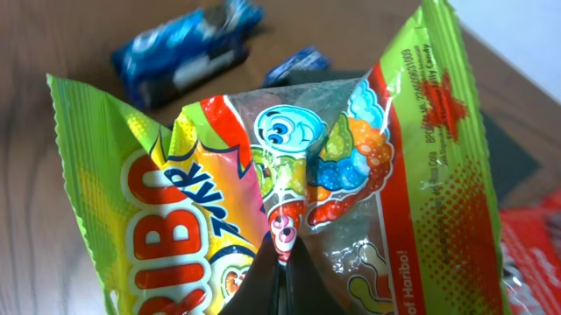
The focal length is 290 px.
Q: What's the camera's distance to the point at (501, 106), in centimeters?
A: 36.9 centimeters.
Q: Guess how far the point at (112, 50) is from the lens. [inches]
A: 13.4 inches.
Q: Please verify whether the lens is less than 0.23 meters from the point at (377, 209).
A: Yes.
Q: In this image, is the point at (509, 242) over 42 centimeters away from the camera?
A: No.
